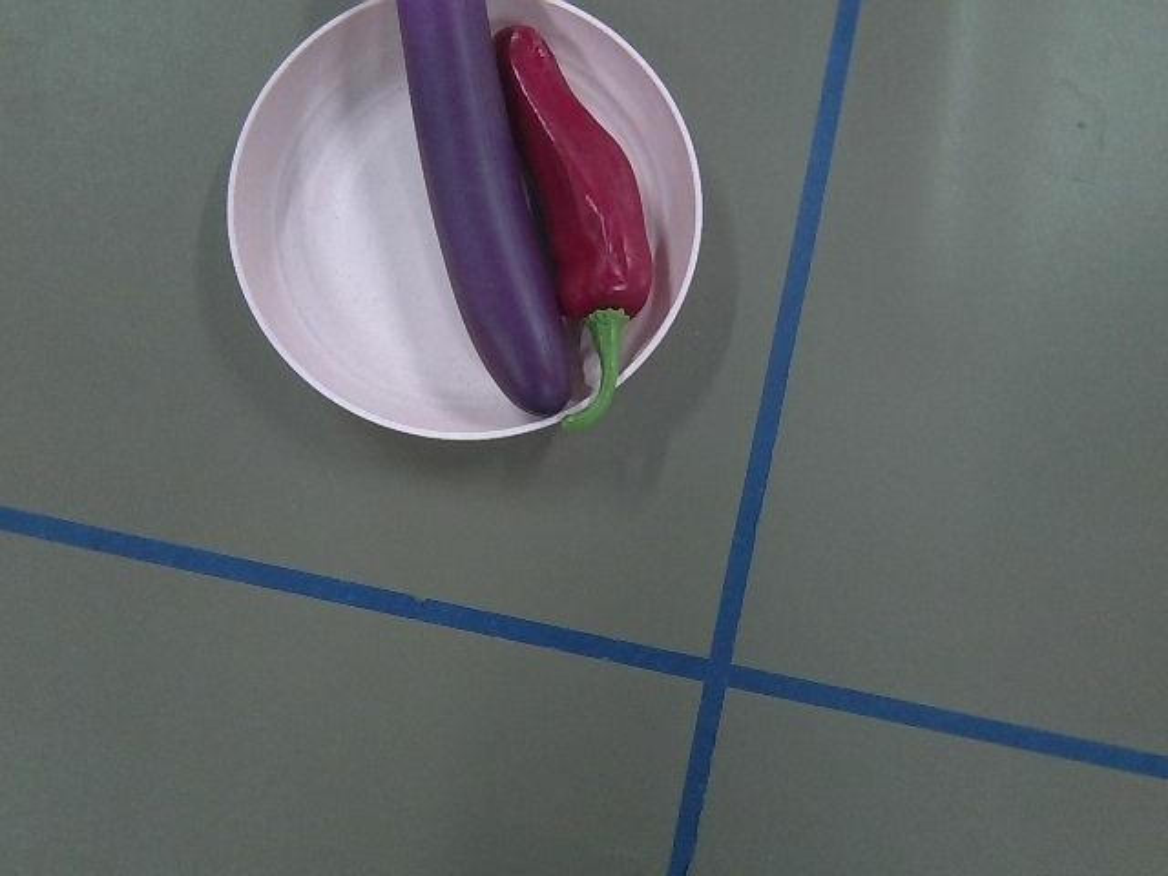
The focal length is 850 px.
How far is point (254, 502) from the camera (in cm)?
37.1
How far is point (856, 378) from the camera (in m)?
0.384
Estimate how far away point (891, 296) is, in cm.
38.8
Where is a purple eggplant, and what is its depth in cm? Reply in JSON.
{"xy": [488, 232], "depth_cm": 33.6}
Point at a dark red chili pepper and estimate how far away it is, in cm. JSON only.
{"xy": [581, 172], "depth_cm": 34.7}
